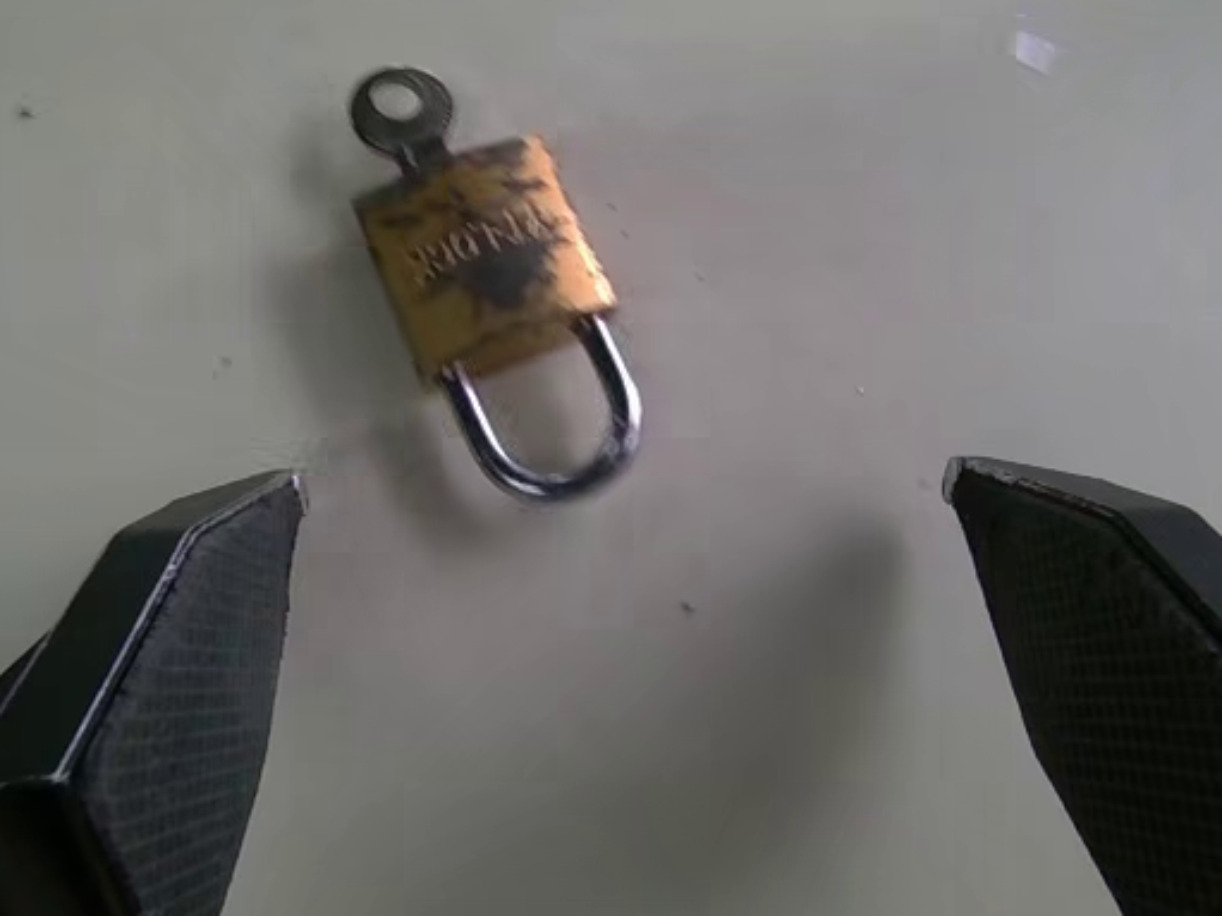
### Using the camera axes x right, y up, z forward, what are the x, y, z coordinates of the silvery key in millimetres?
(-17, 41, 116)

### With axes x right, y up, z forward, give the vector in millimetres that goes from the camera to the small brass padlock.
(-6, 19, 102)

